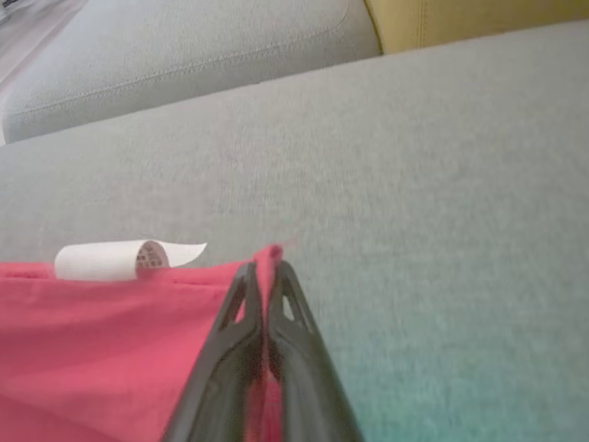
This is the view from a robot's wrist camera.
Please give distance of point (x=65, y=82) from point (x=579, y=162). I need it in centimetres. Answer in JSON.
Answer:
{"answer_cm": 57.6}
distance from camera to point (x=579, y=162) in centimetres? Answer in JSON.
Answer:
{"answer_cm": 18.4}
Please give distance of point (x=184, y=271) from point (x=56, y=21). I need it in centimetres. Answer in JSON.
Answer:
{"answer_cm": 285.6}
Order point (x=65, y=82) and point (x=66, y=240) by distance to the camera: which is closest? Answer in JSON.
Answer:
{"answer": "point (x=66, y=240)"}
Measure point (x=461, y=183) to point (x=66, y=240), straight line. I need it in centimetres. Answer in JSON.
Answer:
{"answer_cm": 21.5}
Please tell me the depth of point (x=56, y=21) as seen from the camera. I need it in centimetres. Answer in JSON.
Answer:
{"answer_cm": 226.8}
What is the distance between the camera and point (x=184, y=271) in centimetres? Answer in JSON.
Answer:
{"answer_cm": 15.8}
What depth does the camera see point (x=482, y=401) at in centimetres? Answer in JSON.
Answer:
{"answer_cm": 12.2}
